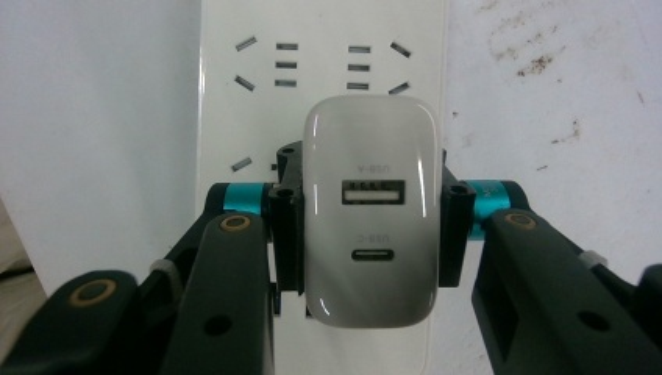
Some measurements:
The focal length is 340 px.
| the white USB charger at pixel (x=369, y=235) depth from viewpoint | 8.7 centimeters |
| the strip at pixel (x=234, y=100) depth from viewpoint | 11.9 centimeters |
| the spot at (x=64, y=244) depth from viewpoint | 15.1 centimeters |
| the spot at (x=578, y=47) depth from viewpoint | 14.5 centimeters |
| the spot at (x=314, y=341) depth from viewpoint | 12.2 centimeters |
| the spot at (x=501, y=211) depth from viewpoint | 8.0 centimeters |
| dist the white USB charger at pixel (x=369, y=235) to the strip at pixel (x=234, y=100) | 6.8 centimeters |
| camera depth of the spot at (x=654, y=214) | 14.8 centimeters |
